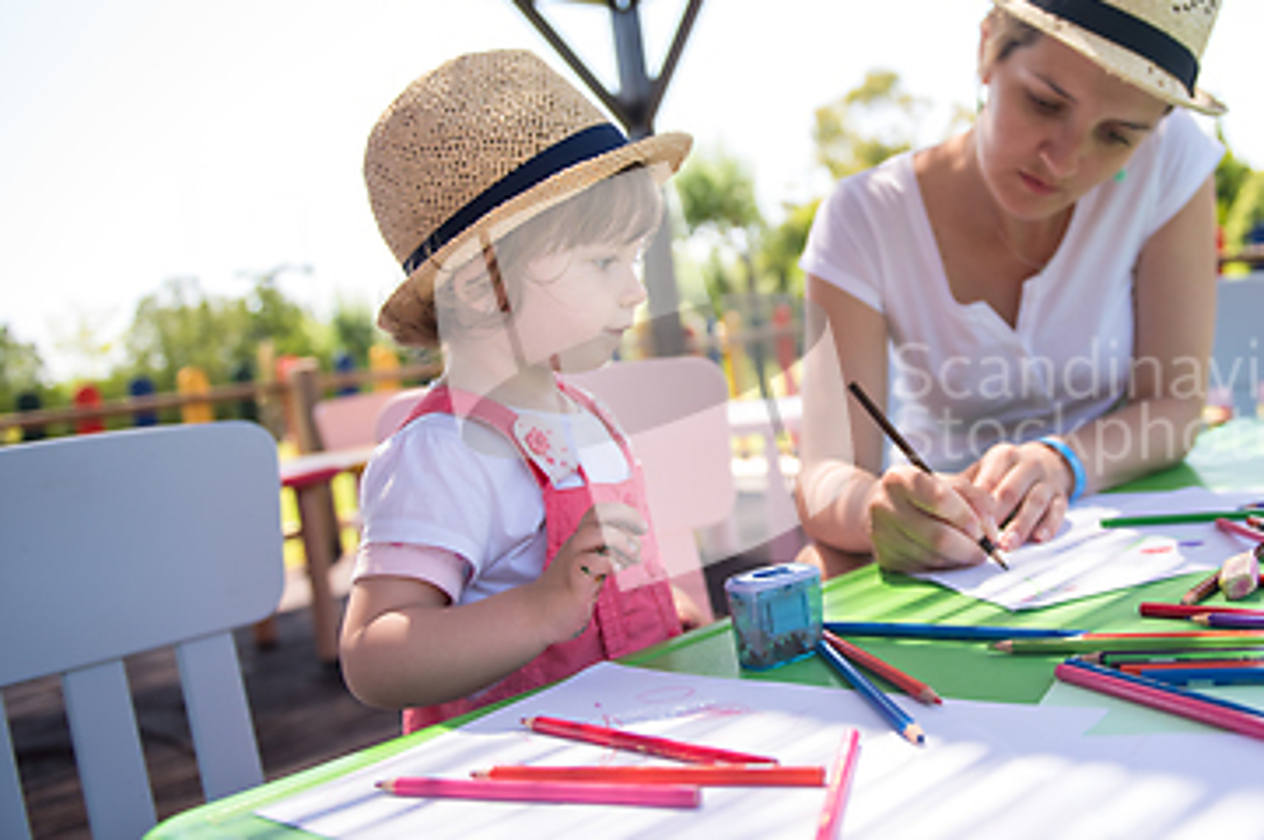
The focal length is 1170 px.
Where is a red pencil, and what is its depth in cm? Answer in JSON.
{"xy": [660, 775], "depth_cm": 43.3}
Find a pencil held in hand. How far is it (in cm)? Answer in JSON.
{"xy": [915, 456], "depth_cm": 64.7}
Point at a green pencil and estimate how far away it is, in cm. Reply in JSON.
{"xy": [1216, 516], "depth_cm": 69.5}
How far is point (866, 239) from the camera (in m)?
0.995
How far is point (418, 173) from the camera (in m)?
0.657
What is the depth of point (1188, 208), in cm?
100.6
